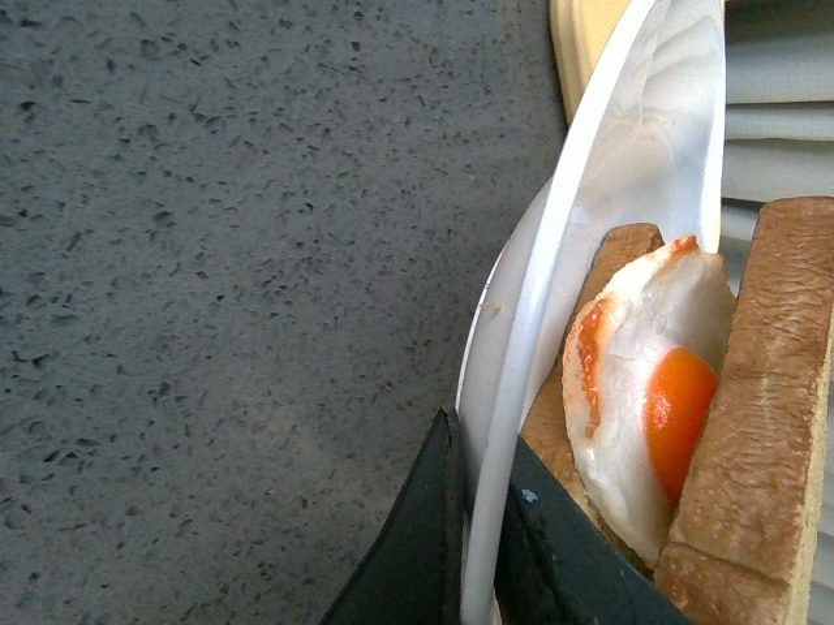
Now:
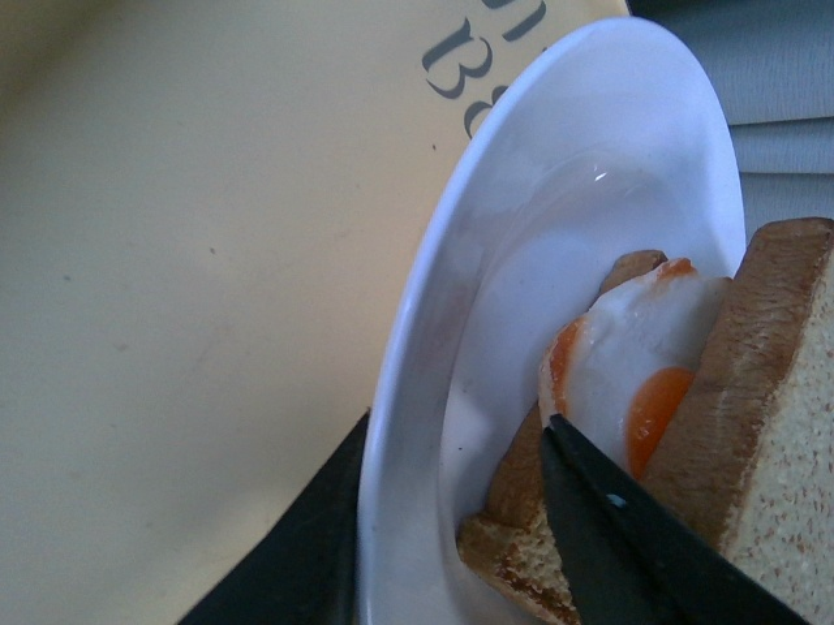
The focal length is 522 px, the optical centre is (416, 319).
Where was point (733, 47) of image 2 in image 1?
[749, 54]
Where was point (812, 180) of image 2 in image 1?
[773, 148]
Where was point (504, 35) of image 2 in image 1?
out of view
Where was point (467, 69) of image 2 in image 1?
out of view
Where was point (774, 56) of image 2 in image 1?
[770, 61]
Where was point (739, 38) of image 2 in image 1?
[753, 50]
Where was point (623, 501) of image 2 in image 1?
on the gripper
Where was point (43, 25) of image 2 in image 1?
out of view
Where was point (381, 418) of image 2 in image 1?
moved
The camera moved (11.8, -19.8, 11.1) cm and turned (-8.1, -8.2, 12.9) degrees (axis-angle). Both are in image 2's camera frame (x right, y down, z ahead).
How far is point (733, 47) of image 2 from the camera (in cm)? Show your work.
Match in image 1: (749, 54)
Lens distortion: small
With the camera's turn undone = (749, 54) rotated by (8.1, 8.2, -12.9) degrees = (814, -179)
Shift in y = -179 - 47 = -226 px
Pixels from centre = -179 - 319 = -498 px
Depth = (focal length × move down - pixels from centre × move ahead) / shift = (522 × (-19.8) - (-498) × 11.1) / (-226) = (-10335.6 - (-5527.8)) / (-226) = -4807.8 / (-226) = 21.3 cm
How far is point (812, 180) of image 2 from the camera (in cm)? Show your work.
Match in image 1: (773, 148)
Lens distortion: small
With the camera's turn undone = (773, 148) rotated by (8.1, 8.2, -12.9) degrees = (861, -67)
Shift in y = -67 - 180 = -247 px
Pixels from centre = -67 - 319 = -386 px
Depth = (focal length × move down - pixels from centre × move ahead) / shift = (522 × (-19.8) - (-386) × 11.1) / (-247) = (-10335.6 - (-4284.6)) / (-247) = -6051 / (-247) = 24.5 cm
